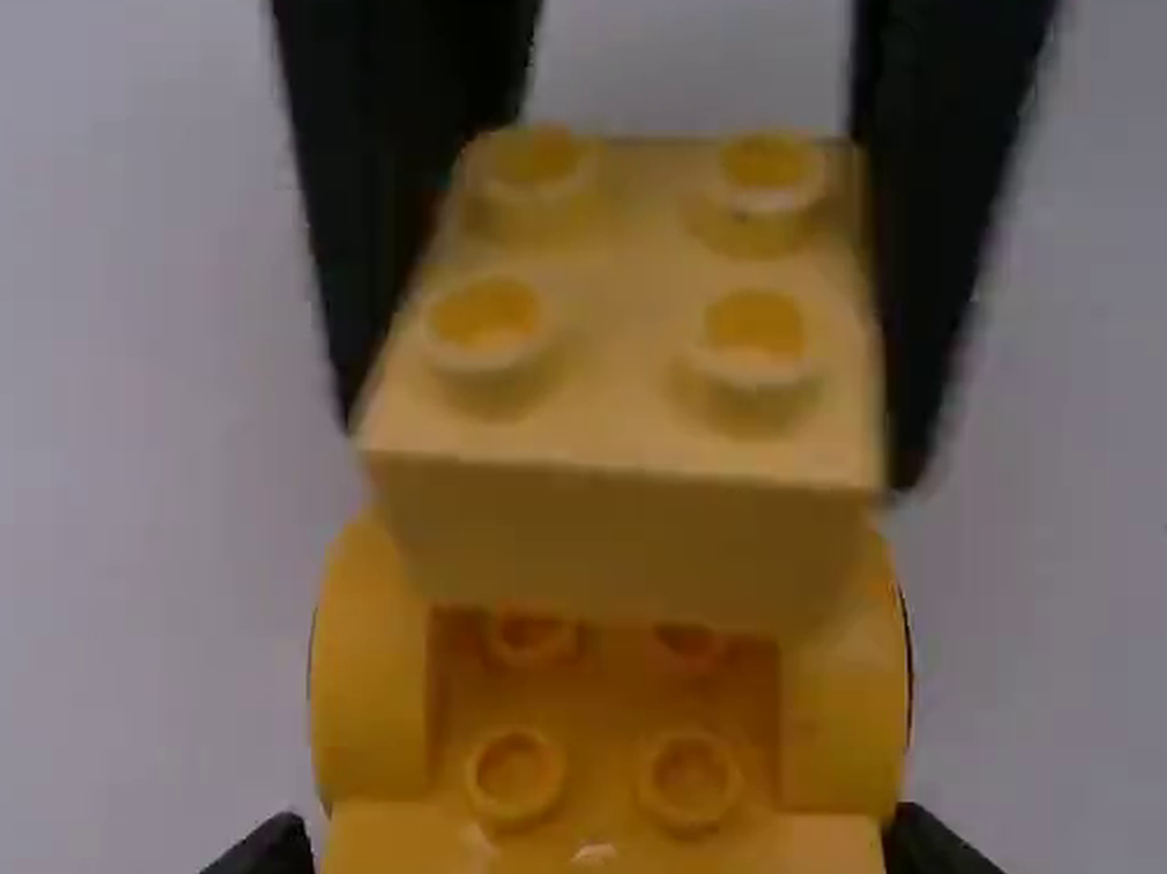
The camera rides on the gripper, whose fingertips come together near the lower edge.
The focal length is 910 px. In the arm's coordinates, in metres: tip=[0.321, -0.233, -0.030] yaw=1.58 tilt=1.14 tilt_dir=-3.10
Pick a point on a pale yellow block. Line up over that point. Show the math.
Pale yellow block: at (629, 490)
Spot straight below the gripper: (595, 861)
Gap right in the picture ≈ 0.007 m
Gap up in the picture ≈ 0.007 m
Picture right, in the arm's axes = (cos(yaw), sin(yaw)) = (cos(1.58), sin(1.58)) = (-0.009, 1.000)
Picture up, in the arm's axes = (-sin(yaw), cos(yaw)) = (-1.000, -0.009)
Move = gap right × picture right + gap up × picture up = 0.007 × (-0.009, 1.000) + 0.007 × (-1.000, -0.009) = (-0.007, 0.007) m
New position = tip + move = (0.321, -0.233) + (-0.007, 0.007) = (0.314, -0.226) m
Length of the move = √((-0.007)² + 0.007²) = 0.010 m
Lined up before moving (within 0.02 m)? 0.010 < 0.02, so yes
